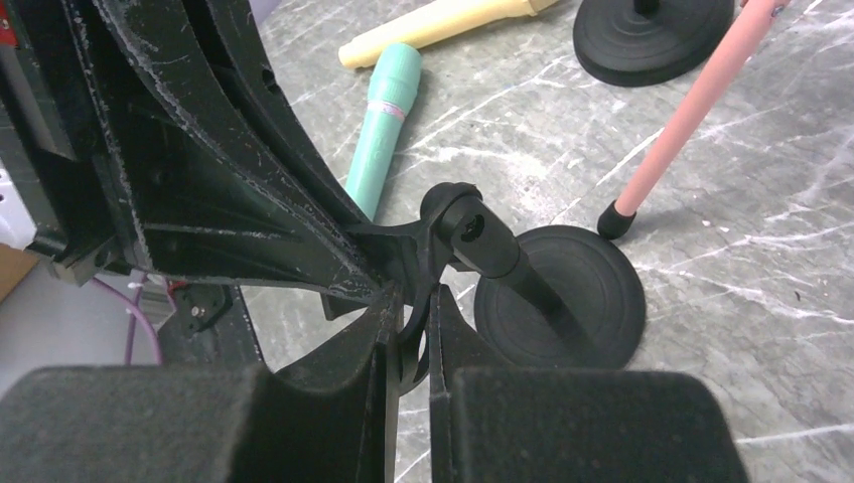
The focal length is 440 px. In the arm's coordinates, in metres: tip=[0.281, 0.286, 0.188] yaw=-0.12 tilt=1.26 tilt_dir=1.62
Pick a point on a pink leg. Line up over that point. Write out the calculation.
Pink leg: pixel (751, 25)
Going straight down, the gripper lands at: (546, 344)
Error right in the picture ≈ 0.124 m
Error up in the picture ≈ 0.110 m
Picture right, in the arm's axes = (cos(yaw), sin(yaw)) = (cos(-0.12), sin(-0.12)) = (0.993, -0.120)
Picture up, in the arm's axes = (-sin(yaw), cos(yaw)) = (0.120, 0.993)
Move = error right × picture right + error up × picture up = 0.124 × (0.993, -0.120) + 0.110 × (0.120, 0.993) = (0.136, 0.094) m
New position = tip + move = (0.281, 0.286) + (0.136, 0.094) = (0.417, 0.380) m
Distance to move = √(0.136² + 0.094²) = 0.165 m
Lined up to begin with (within 0.02 m)? 0.165 ≥ 0.02, so no
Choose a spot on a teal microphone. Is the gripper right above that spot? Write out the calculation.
Teal microphone: pixel (396, 77)
Going straight down, the gripper lands at: (546, 344)
Error right in the picture ≈ -0.109 m
Error up in the picture ≈ 0.240 m
Picture right, in the arm's axes = (cos(yaw), sin(yaw)) = (cos(-0.12), sin(-0.12)) = (0.993, -0.120)
Picture up, in the arm's axes = (-sin(yaw), cos(yaw)) = (0.120, 0.993)
Move = error right × picture right + error up × picture up = -0.109 × (0.993, -0.120) + 0.240 × (0.120, 0.993) = (-0.079, 0.251) m
New position = tip + move = (0.281, 0.286) + (-0.079, 0.251) = (0.202, 0.537) m
Distance to move = √((-0.079)² + 0.251²) = 0.263 m
Lined up (within 0.02 m)? 0.263 ≥ 0.02, so no
